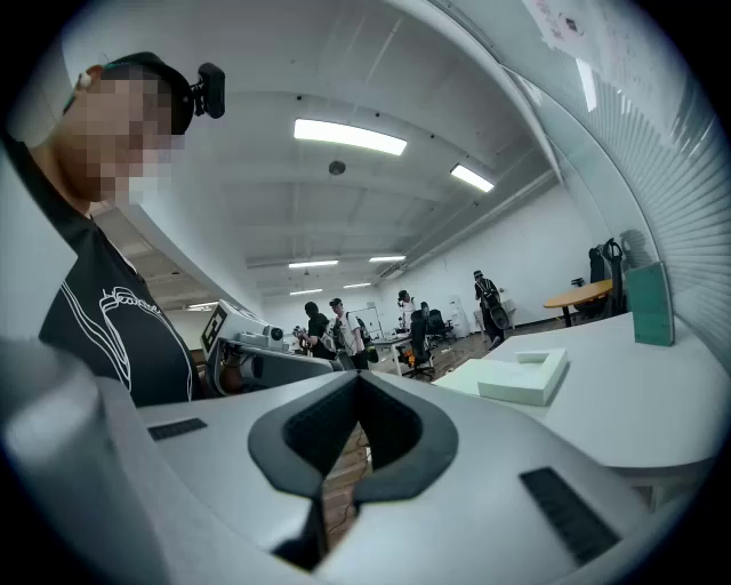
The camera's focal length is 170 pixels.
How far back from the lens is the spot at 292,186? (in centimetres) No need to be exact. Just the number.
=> 292
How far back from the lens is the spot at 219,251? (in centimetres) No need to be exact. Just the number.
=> 259
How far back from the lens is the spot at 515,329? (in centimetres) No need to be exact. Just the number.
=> 337
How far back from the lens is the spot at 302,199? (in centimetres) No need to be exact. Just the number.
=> 328
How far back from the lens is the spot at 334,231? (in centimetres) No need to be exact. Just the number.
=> 436
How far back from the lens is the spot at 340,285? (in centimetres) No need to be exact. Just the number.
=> 665
